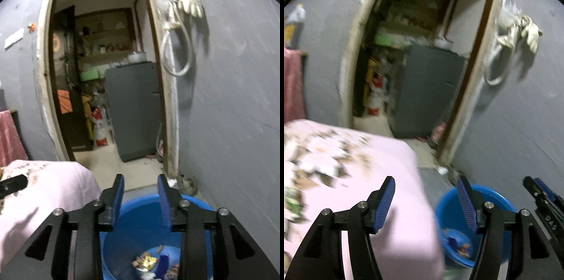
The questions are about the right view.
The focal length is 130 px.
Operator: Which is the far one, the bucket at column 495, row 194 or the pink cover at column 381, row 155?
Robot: the bucket
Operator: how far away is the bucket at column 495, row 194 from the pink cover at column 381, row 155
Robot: approx. 14.6 inches
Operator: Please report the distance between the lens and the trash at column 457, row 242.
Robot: approx. 16.5 inches
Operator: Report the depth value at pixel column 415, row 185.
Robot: approx. 8.8 inches
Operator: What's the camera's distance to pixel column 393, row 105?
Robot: approx. 46.7 inches
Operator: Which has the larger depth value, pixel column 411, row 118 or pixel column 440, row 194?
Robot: pixel column 411, row 118
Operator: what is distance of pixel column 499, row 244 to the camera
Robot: approx. 1.5 inches
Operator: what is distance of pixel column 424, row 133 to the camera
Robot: approx. 50.5 inches
